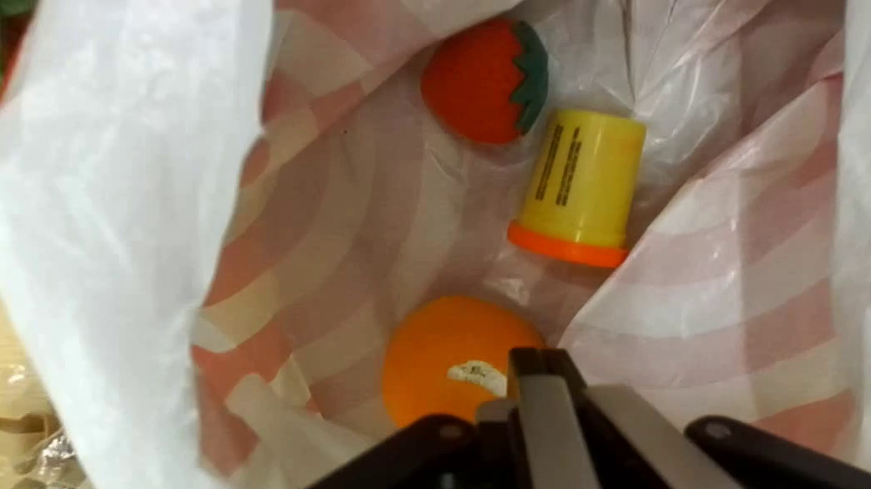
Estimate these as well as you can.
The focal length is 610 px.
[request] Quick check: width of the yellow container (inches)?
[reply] 1.6
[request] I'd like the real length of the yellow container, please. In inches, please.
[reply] 2.3
